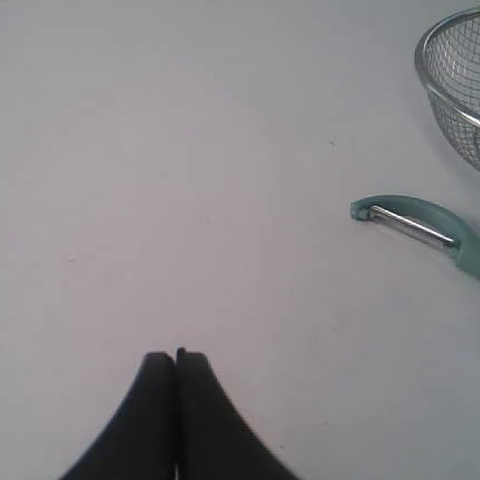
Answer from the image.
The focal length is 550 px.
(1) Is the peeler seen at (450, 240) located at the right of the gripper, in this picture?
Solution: Yes
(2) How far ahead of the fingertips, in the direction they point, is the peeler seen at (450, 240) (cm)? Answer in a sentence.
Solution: In the pointing direction, the distance still to close between the jaws and the peeler seen at (450, 240) is 19.7 cm.
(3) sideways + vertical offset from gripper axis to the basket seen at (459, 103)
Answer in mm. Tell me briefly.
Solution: It's 162 mm to the right and 36 mm up.
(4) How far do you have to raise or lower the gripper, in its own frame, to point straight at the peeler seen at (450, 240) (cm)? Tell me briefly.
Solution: Move the gripper 3.7 cm down.
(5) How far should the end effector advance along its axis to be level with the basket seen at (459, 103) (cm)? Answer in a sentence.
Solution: Only counting the approach direction, the basket seen at (459, 103) is forward of the fingertip plane by 22.0 cm.
